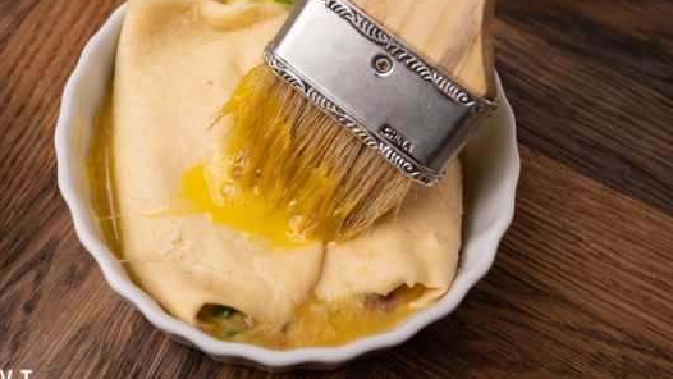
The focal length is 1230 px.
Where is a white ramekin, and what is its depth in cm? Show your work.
Pixel: (477, 173)
Edge pixels: (59, 115), (493, 250)
Size in the image = √((493 - 59)² + (250 - 115)²) = 455 px
True size ≈ 12.1 cm
Depth = focal length · true size / size in the image = 1230 · 12.1 / 455 = 32.7 cm
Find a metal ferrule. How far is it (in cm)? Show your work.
Pixel: (375, 83)
Edge pixels: (291, 17), (459, 150)
Size in the image = √((459 - 291)² + (150 - 17)²) = 214 px
True size ≈ 5.1 cm
Depth = focal length · true size / size in the image = 1230 · 5.1 / 214 = 29.3 cm
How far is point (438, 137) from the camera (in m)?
0.296
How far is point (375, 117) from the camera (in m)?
0.295
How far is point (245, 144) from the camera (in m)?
0.320
